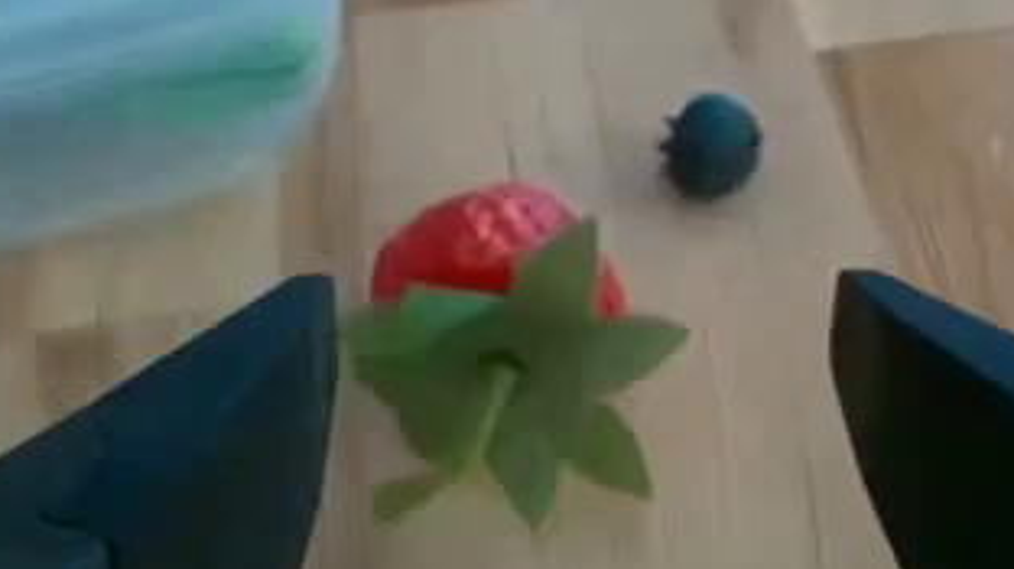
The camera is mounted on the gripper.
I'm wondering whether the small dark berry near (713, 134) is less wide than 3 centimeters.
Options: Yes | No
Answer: Yes
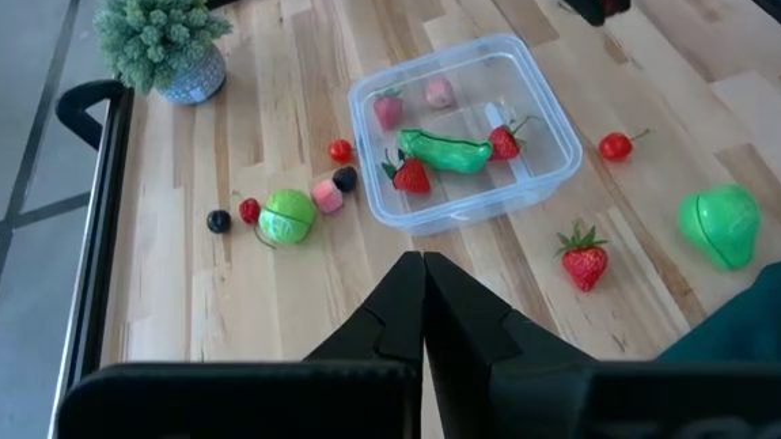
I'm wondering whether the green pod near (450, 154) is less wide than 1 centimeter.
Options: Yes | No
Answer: No
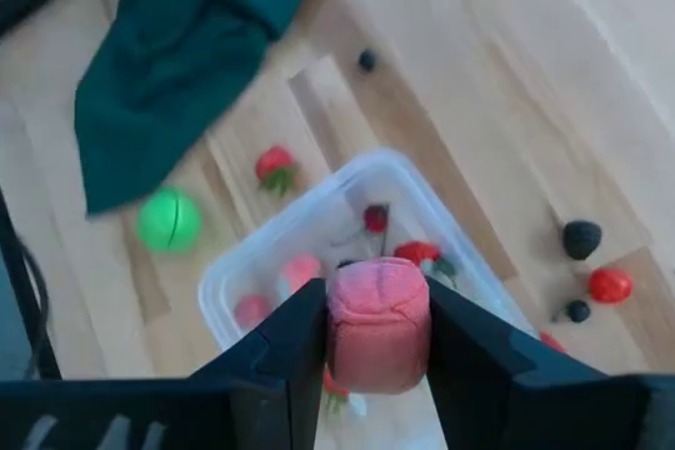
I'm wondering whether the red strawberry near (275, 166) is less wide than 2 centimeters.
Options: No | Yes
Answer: No
